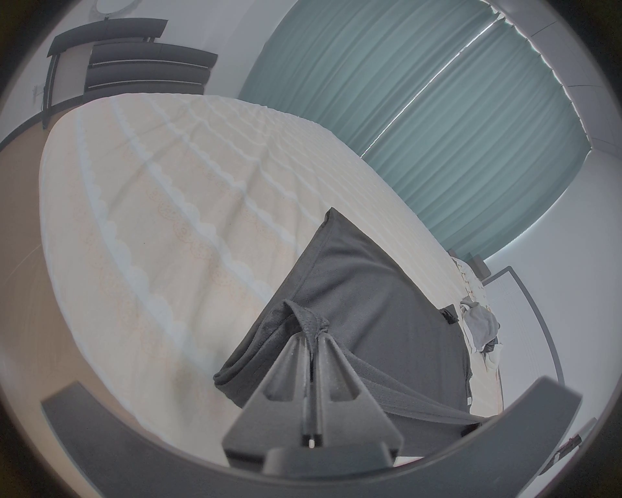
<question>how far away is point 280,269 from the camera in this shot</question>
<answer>Roughly 7.0 in</answer>
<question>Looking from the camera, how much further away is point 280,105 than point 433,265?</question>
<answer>Roughly 33.8 in</answer>
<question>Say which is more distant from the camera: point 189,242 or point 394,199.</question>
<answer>Point 394,199</answer>
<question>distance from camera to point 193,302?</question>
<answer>Roughly 4.3 in</answer>
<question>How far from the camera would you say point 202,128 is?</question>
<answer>Roughly 9.3 in</answer>
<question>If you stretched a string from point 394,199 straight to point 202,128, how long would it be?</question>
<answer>Roughly 37.8 in</answer>
